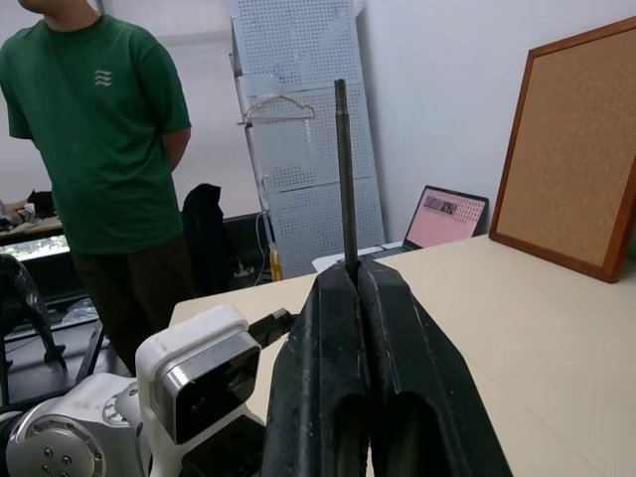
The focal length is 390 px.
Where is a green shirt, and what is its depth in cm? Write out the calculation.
Pixel: (100, 149)
Opposite edges: (38, 147), (187, 114)
Size in the image = sqrt((187 - 38)^2 + (147 - 114)^2) = 153 px
Physical size: about 40.0 cm
Depth = focal length * physical size / size in the image = 390 * 40.0 / 153 = 102.0 cm
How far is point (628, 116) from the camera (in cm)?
56.4
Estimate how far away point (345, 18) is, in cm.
145.1
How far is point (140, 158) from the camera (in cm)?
106.2
